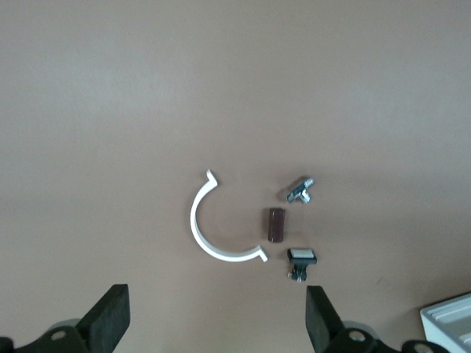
From the wrist camera, does the white curved handle show up left or right of the gripper?
Right.
Determine the axial distance between the fingertips and the white curved handle.
397 millimetres.
